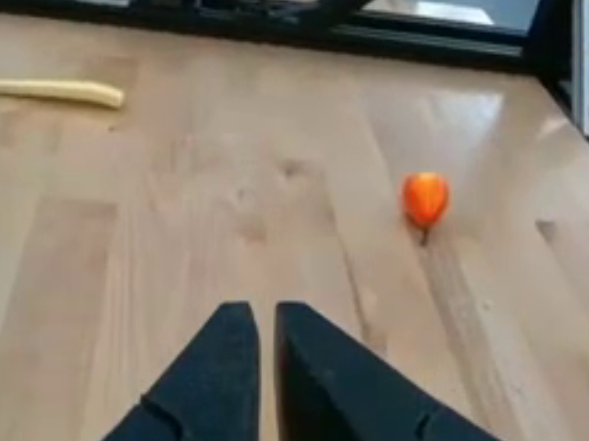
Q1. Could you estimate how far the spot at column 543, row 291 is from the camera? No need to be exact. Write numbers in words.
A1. fifty-one centimetres

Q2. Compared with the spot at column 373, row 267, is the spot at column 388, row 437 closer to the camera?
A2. yes

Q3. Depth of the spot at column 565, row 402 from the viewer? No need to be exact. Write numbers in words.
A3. forty-three centimetres

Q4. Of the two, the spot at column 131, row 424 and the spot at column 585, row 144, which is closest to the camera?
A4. the spot at column 131, row 424

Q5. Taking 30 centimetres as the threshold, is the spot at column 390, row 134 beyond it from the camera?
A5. yes

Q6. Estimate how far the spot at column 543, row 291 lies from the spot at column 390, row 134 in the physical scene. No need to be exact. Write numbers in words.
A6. nineteen centimetres

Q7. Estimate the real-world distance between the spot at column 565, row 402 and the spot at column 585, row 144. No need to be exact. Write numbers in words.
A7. thirty-two centimetres

